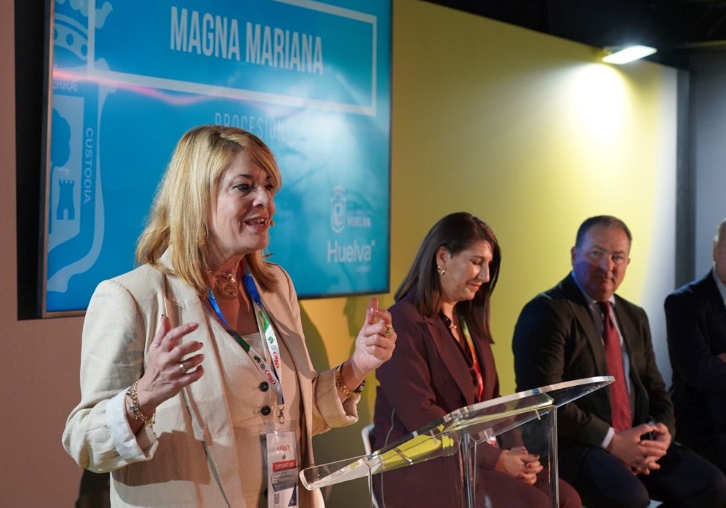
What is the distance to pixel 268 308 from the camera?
103 inches

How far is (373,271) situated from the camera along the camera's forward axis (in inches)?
194

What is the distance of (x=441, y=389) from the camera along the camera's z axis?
388 cm

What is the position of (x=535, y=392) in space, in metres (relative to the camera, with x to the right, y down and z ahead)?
(0.37, 0.30, 2.17)

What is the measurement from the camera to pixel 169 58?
3.85 m

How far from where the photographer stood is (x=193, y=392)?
232 centimetres

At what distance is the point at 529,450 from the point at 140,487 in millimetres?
907

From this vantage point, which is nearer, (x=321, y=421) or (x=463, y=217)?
(x=321, y=421)

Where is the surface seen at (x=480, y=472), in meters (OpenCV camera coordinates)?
(0.26, 0.48, 2.18)

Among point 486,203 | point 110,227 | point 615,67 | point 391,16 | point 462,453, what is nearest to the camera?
point 462,453

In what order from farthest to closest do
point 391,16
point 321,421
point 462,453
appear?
point 391,16 > point 321,421 > point 462,453

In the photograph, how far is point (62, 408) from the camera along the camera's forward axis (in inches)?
138

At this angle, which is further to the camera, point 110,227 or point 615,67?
point 615,67

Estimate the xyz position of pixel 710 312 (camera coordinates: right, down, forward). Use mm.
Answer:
(1819, 309, 5221)

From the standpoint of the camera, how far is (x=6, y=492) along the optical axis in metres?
3.32

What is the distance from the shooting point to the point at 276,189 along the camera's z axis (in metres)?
2.53

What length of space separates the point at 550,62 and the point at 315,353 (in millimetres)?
2804

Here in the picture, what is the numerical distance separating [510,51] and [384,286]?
6.09ft

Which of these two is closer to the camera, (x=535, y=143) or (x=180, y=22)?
(x=180, y=22)

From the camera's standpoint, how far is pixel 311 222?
15.0ft

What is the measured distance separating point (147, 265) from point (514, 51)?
4.06 meters

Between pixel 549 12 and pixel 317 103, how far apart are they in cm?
269

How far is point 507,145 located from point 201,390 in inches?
158
